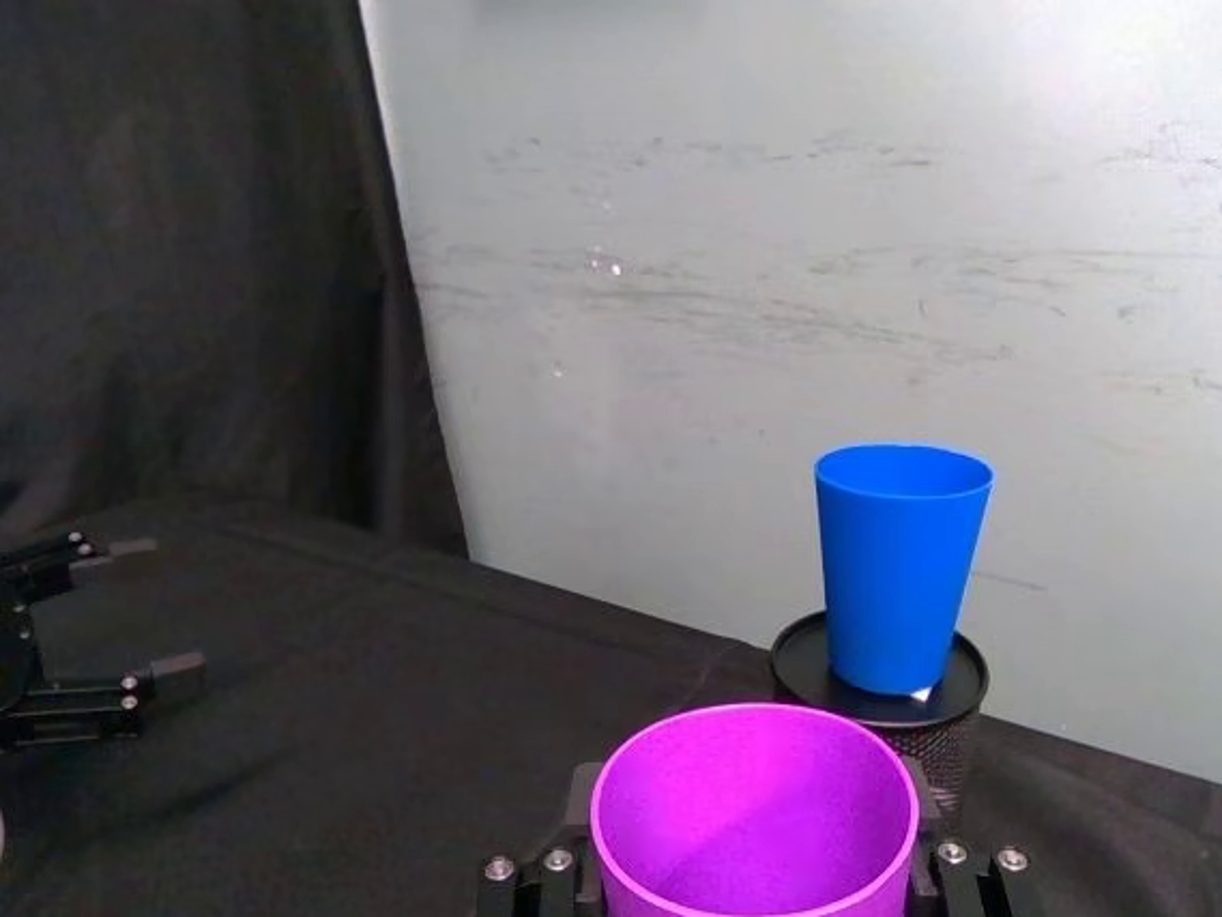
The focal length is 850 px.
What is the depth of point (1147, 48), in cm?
53.5
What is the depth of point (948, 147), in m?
0.62
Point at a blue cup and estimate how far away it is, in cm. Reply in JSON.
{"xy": [898, 505], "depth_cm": 27.9}
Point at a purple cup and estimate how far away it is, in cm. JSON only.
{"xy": [752, 825], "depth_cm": 16.4}
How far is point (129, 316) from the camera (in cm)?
74.1
